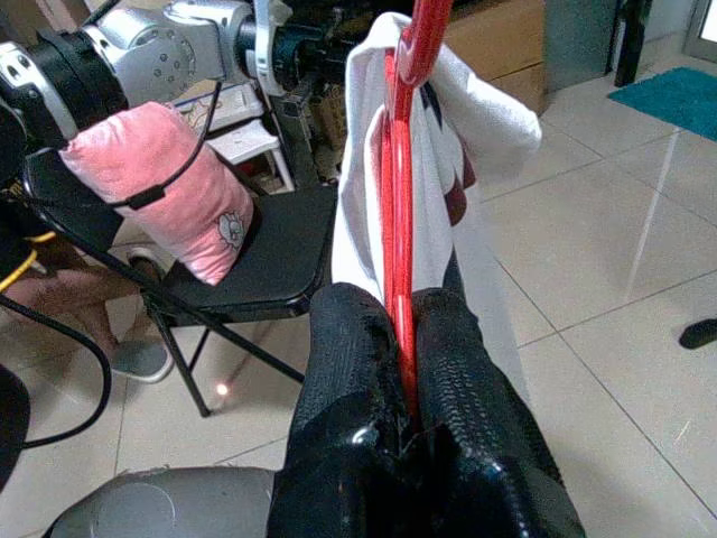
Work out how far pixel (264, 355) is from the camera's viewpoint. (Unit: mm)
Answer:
969 mm, roughly.
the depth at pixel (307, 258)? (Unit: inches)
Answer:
About 35.7 in.
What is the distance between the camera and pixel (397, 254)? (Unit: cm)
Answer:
The depth is 9.2 cm.
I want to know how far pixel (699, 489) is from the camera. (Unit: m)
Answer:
It's about 0.778 m away.
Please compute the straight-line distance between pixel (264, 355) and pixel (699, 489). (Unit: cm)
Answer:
The distance is about 83.9 cm.
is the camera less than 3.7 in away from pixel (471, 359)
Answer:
Yep.
